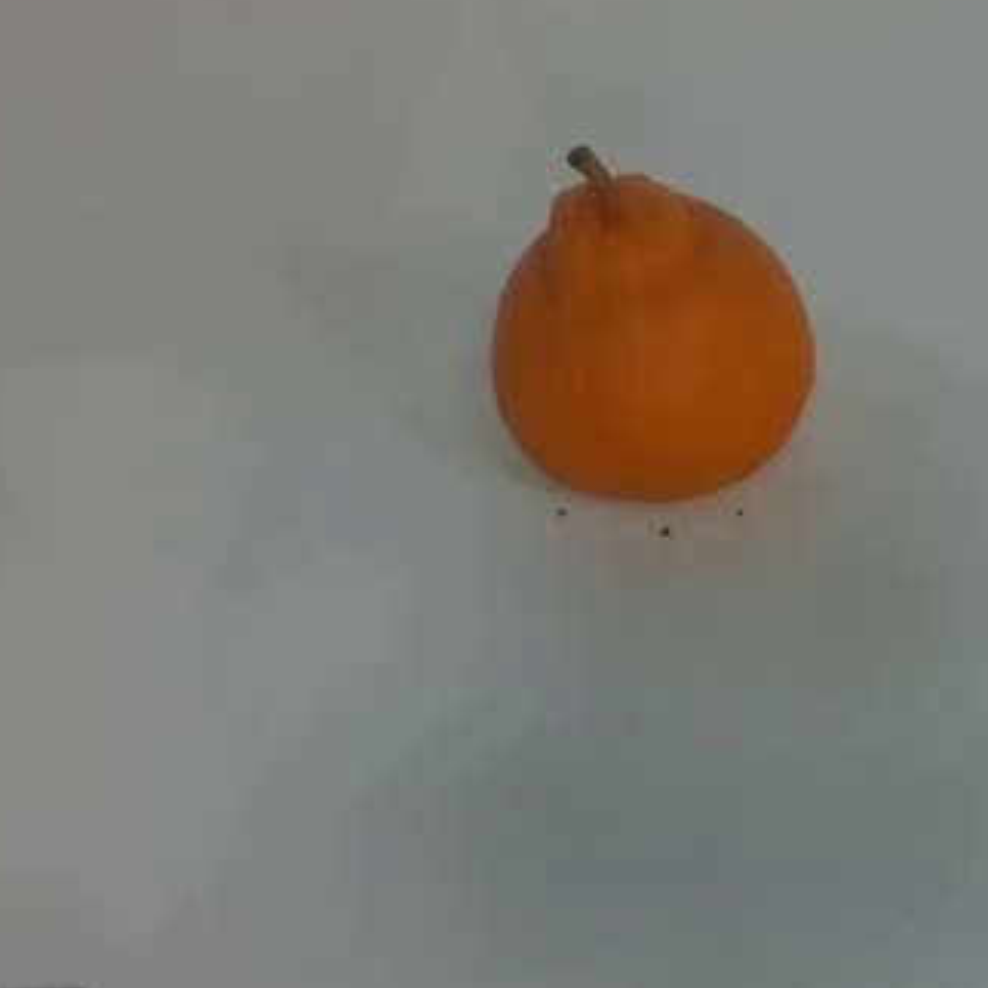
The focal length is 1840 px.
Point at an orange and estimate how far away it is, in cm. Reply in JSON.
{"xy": [648, 351], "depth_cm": 44.5}
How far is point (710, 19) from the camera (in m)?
0.641
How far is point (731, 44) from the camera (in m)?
0.631
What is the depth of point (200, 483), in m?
0.511
